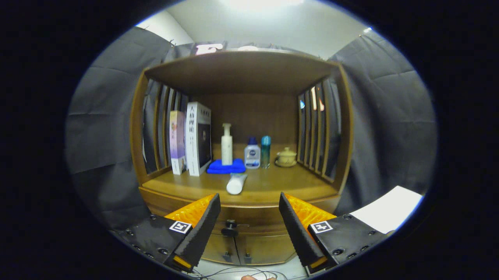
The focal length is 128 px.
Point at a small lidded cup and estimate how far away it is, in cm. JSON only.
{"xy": [286, 157], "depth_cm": 49.9}
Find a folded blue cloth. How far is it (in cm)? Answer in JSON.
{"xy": [226, 167], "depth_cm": 43.3}
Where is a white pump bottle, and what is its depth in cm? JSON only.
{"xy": [226, 145], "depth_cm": 48.4}
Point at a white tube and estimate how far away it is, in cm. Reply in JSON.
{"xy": [237, 183], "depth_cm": 28.0}
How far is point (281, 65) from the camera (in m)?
0.283
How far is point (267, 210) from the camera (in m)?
0.238
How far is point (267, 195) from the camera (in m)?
0.289
